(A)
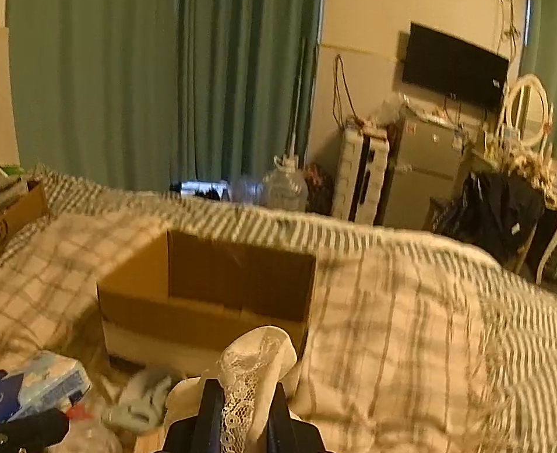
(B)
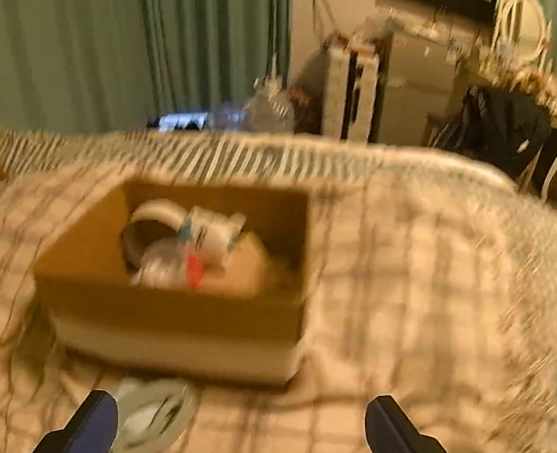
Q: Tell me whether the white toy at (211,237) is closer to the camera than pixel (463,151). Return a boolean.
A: True
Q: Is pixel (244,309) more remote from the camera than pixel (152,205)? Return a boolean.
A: False
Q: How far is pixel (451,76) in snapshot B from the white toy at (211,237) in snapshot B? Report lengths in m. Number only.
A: 2.04
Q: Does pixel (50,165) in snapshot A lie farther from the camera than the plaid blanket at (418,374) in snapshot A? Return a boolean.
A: True
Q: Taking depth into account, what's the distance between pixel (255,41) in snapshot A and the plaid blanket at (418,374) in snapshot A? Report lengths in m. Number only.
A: 2.38
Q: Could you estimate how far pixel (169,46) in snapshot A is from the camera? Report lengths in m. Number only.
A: 2.11
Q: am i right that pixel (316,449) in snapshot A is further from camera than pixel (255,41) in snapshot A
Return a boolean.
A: False
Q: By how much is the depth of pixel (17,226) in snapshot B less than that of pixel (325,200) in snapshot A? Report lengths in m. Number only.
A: 1.92
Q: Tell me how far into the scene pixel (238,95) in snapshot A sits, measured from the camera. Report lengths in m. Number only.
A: 2.43
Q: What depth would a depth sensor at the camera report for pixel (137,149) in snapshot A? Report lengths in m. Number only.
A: 1.93
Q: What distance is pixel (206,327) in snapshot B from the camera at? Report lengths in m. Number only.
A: 0.24
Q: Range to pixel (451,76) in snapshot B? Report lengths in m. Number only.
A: 1.81
